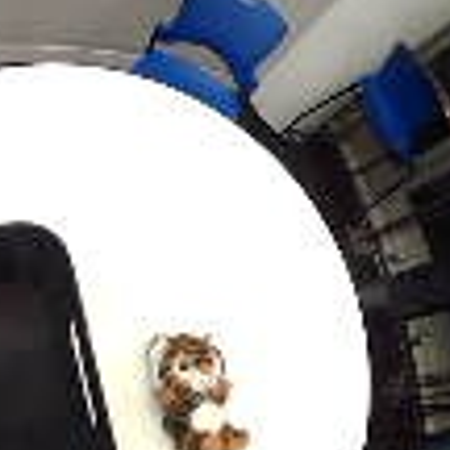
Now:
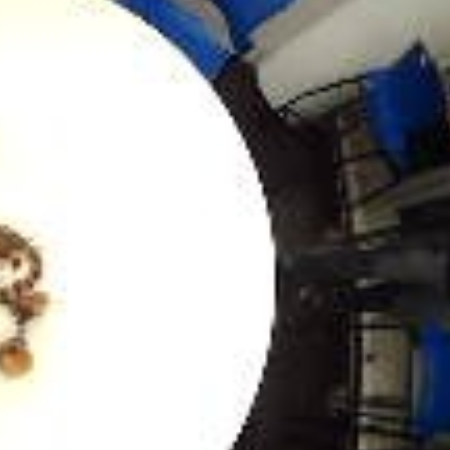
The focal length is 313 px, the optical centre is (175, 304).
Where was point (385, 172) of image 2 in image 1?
[394, 170]
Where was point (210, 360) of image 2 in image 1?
[336, 392]
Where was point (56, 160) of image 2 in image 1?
[191, 260]
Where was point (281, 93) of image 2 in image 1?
[284, 118]
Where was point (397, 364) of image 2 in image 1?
[446, 340]
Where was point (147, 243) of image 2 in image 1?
[274, 312]
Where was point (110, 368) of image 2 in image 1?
[275, 422]
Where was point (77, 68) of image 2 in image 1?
[172, 167]
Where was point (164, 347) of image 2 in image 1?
[305, 393]
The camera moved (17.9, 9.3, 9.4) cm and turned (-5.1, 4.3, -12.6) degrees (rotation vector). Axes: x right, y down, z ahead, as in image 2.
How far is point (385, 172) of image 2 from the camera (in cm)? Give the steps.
Match in image 1: (394, 170)
Lens distortion: too large to triangulate
Depth by eye ≈ 228.1 cm
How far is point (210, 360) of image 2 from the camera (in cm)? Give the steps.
Match in image 1: (336, 392)
Lens distortion: too large to triangulate
Depth by eye ≈ 51.6 cm
